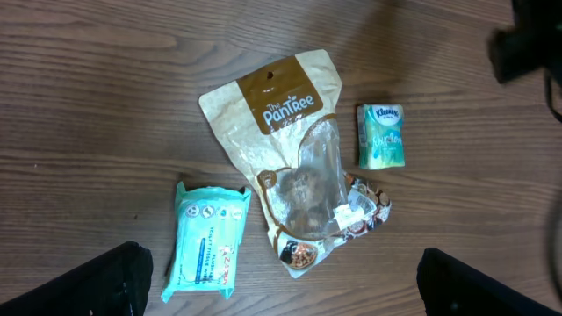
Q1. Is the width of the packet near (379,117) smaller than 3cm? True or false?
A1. false

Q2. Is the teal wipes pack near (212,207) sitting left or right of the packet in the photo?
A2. left

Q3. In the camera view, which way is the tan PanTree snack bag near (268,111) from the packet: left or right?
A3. left

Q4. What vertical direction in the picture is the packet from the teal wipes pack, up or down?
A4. up

